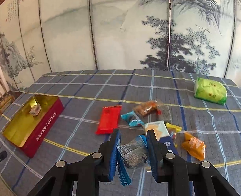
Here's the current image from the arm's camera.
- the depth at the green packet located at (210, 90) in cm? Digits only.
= 35.3
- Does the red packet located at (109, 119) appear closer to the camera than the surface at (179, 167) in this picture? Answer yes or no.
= no
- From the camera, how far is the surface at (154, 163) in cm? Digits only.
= 7.0
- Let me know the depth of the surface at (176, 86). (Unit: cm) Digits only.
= 47.7
